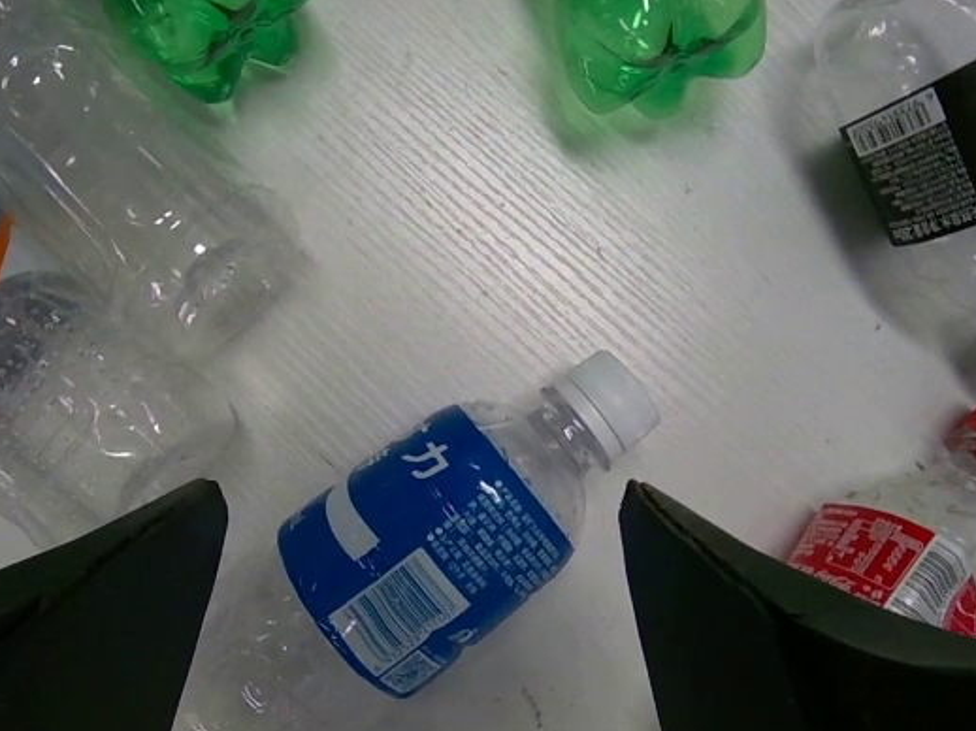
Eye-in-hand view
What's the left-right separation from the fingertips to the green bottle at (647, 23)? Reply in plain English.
My estimate is 0.059 m to the right.
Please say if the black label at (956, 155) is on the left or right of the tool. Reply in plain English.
Going by the photo, right.
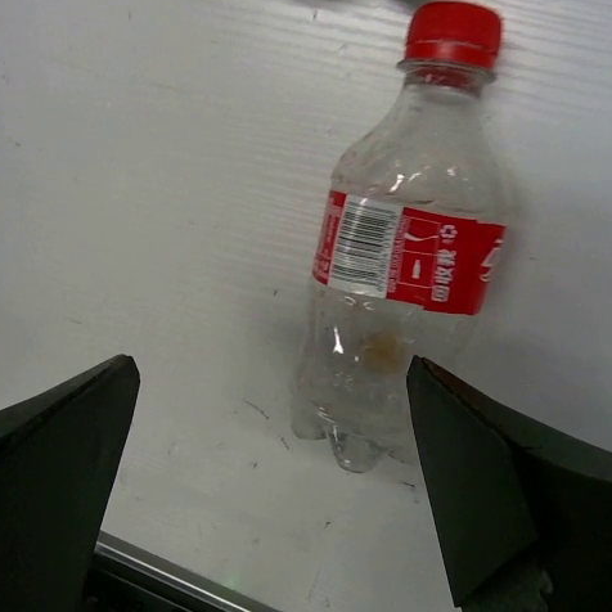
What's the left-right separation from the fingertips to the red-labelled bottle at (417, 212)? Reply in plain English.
My estimate is 0.045 m to the right.
